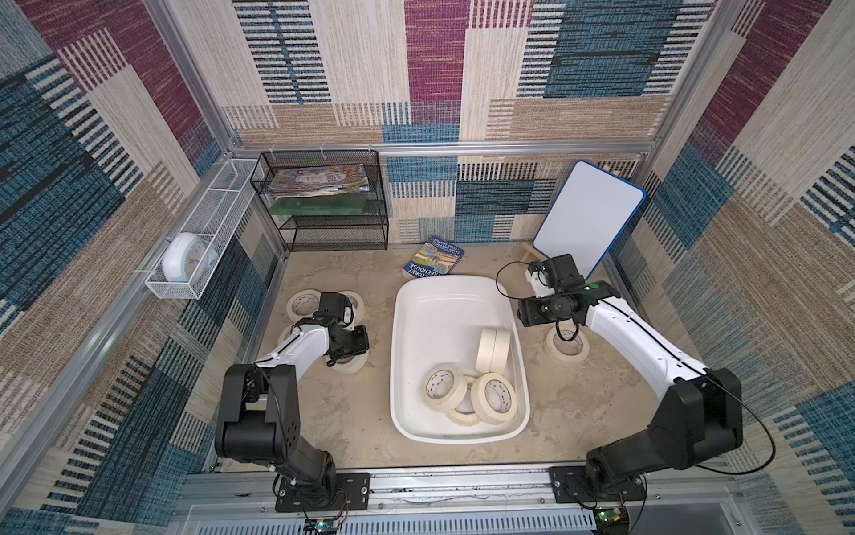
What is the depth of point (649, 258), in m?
1.035
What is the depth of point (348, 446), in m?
0.816
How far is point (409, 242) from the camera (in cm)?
126.8
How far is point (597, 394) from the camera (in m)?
0.888
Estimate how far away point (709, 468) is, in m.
0.457
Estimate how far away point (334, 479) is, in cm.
69.1
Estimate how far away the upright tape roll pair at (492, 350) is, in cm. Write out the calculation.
Physical span ≈ 11.2 cm
Endpoints: (489, 372), (496, 328)
Span in the image = √((496 - 489)² + (372 - 328)²) = 45 px
Focal length ≈ 340 px
Depth = focal length × physical span / span in the image = 340 × 11.2 / 45 = 84.6 cm
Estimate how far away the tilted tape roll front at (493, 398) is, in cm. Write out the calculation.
Physical span ≈ 12.1 cm
Endpoints: (493, 372), (493, 424)
Span in the image = 424 - 372 = 52 px
Depth = focal length × physical span / span in the image = 340 × 12.1 / 52 = 79.1 cm
